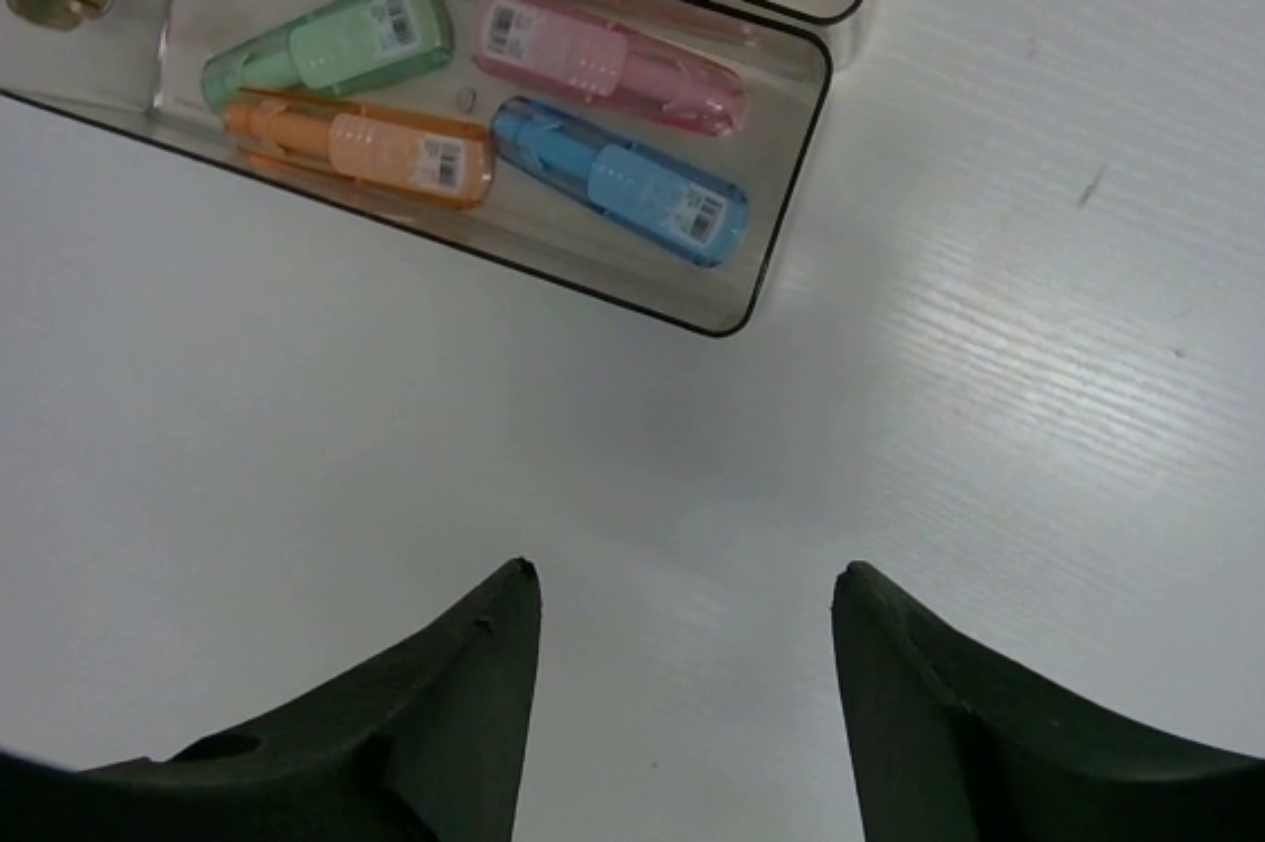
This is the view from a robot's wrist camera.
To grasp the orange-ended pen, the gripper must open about 2.4 centimetres.
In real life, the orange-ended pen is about 8.8 centimetres long.
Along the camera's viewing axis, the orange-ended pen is 27.3 centimetres out.
